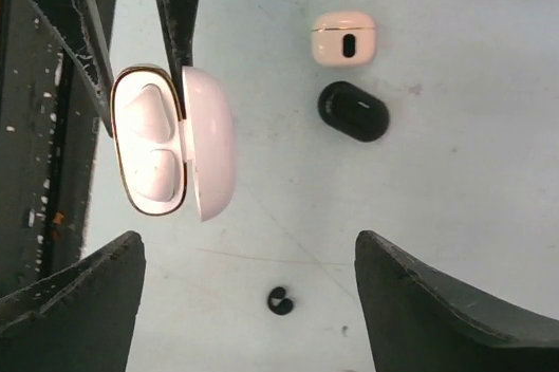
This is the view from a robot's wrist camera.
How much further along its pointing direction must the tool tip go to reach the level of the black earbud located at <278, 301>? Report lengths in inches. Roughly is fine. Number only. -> 4
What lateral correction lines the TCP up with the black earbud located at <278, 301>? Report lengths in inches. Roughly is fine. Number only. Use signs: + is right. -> +1
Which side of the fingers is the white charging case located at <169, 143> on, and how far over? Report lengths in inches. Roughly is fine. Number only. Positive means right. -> -1
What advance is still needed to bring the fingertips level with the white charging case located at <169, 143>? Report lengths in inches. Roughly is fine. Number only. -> 1
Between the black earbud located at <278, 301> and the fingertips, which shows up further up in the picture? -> the fingertips
